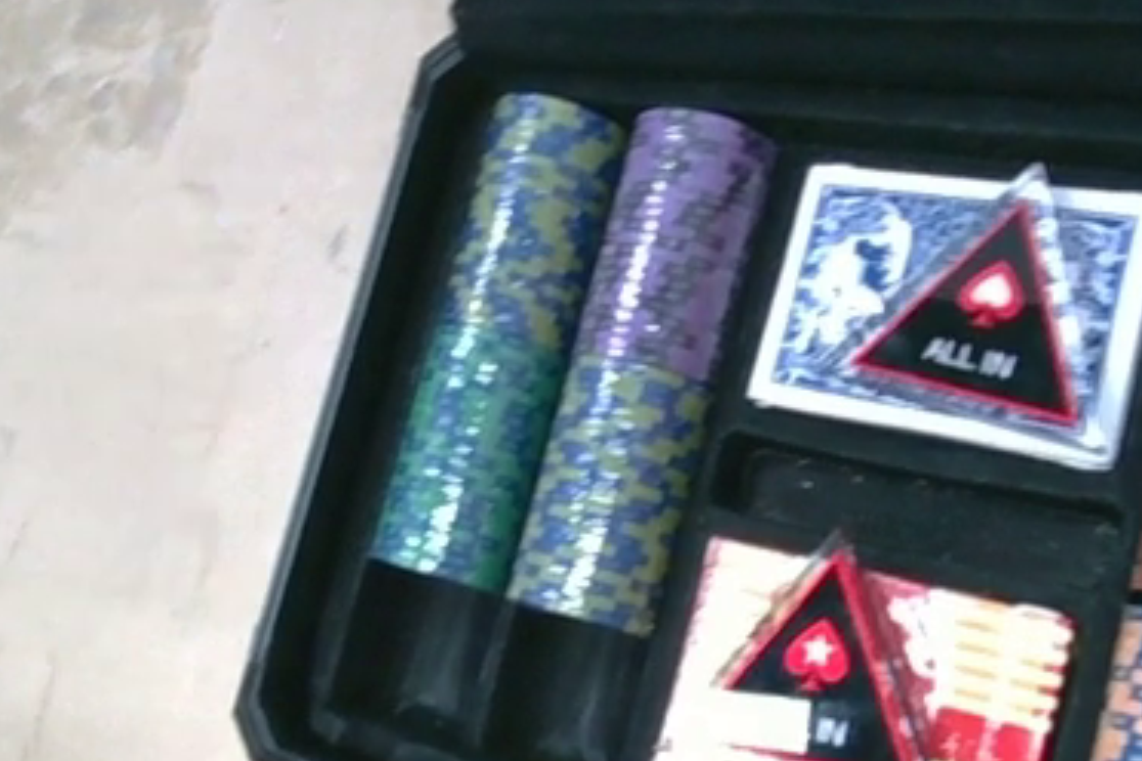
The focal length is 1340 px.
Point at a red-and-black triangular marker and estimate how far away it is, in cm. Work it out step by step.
Location: (980, 345)
Edge pixels: (965, 395), (1023, 191)
Apparent size = √((1023 - 965)² + (395 - 191)²) = 212 px
Actual size ≈ 5.1 cm
Depth = focal length · actual size / apparent size = 1340 · 5.1 / 212 = 32.2 cm
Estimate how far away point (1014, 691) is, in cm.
30.2
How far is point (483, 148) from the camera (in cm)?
38.5
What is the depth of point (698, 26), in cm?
33.5
